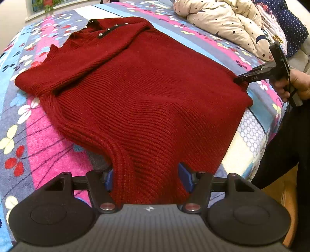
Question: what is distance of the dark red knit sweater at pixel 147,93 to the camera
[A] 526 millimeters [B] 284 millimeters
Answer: B

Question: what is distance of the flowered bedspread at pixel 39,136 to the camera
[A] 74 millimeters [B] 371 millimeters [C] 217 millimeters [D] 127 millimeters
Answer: C

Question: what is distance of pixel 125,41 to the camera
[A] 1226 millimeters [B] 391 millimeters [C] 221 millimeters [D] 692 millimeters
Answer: B

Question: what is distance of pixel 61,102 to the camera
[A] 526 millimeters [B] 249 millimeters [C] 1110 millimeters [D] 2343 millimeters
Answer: B

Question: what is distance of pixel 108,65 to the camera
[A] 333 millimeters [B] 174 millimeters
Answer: A

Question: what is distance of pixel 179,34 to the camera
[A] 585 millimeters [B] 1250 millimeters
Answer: A

